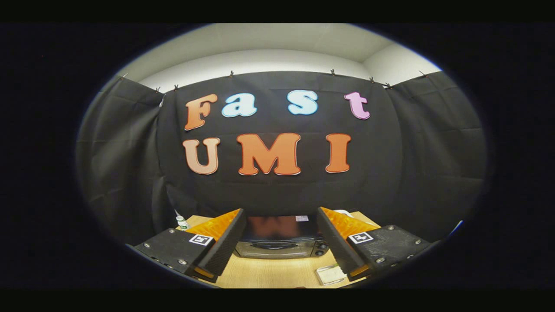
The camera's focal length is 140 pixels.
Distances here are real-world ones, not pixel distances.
Prompt: Kindly provide the distance between the point at (264,182) and the point at (217,185).
Response: 30.5 centimeters or so.

Prompt: In this picture, how far from the camera is the point at (189,75)?
Response: I'd estimate 79.9 centimeters.

Prompt: What is the distance between the camera and the point at (287,187)?
Response: Close to 83.2 centimeters.

Prompt: distance camera the point at (192,191)
Response: The camera is 84.8 centimeters from the point at (192,191).

Prompt: What depth would a depth sensor at the camera report for the point at (264,182)?
Response: Maybe 82.7 centimeters.

Prompt: Depth of the point at (283,186) from the viewer?
Response: 83.0 centimeters, roughly.

Prompt: What is the depth value of the point at (217,185)?
Response: About 83.1 centimeters.

